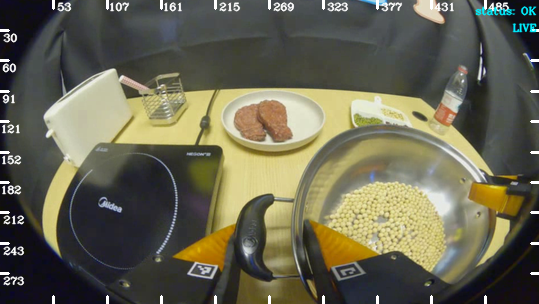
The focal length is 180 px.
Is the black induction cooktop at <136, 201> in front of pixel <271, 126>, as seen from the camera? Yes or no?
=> yes
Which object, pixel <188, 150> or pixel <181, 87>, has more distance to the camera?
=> pixel <181, 87>
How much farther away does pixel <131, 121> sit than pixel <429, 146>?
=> 22.5 cm
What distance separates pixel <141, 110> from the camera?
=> 45.7 cm
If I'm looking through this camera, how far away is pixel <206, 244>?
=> 10.1 cm
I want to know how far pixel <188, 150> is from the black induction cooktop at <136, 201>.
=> 11.0 cm
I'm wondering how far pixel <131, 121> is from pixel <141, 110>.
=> 6.7 cm
